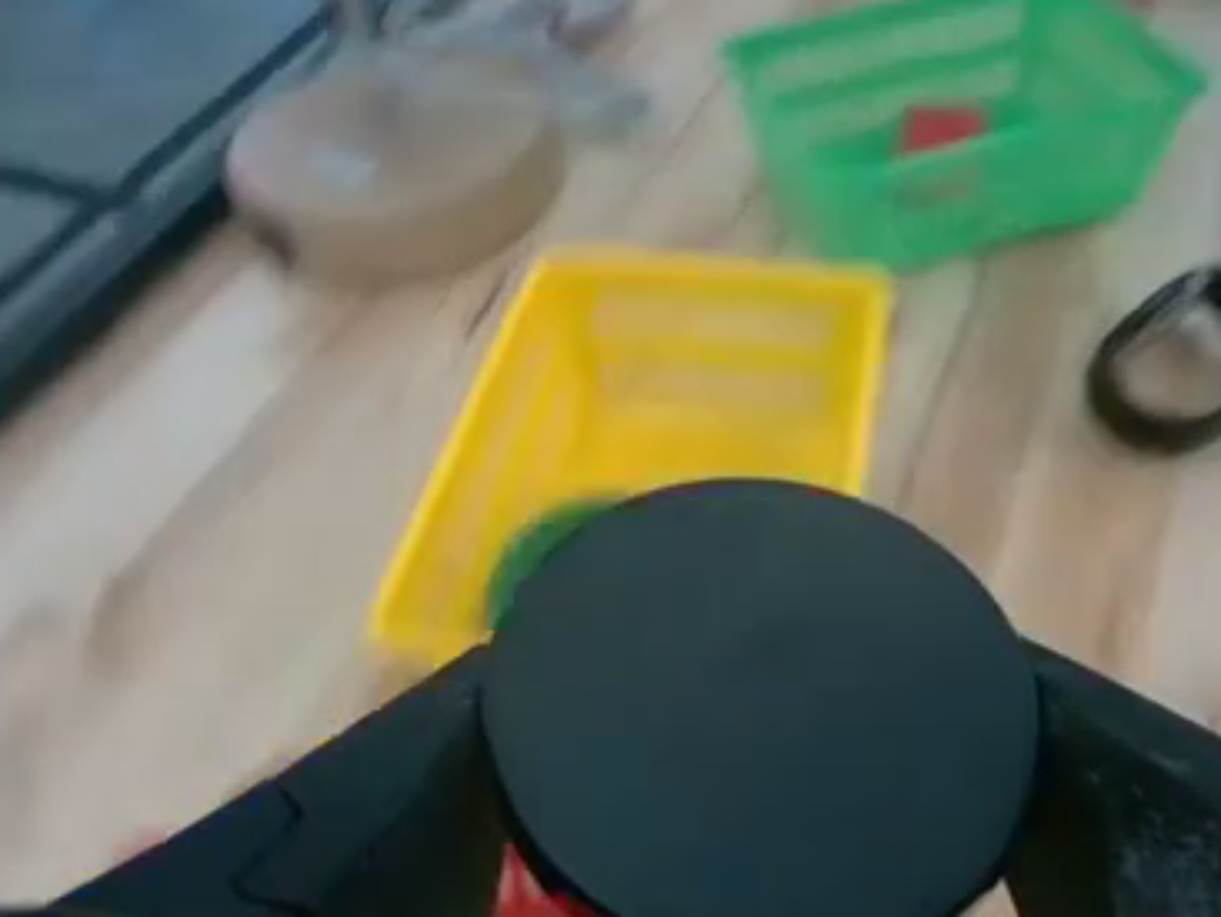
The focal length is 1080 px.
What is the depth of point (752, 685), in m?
0.087
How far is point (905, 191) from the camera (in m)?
0.380
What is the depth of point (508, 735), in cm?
8.5
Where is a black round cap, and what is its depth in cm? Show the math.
Position in the image: (755, 721)
Opposite edges: (490, 663), (1024, 797)
Span in pixels = sqrt((1024 - 490)**2 + (797 - 663)**2) = 551 px
Physical span ~ 4.3 cm
Depth = focal length * physical span / span in pixels = 1080 * 4.3 / 551 = 8.4 cm
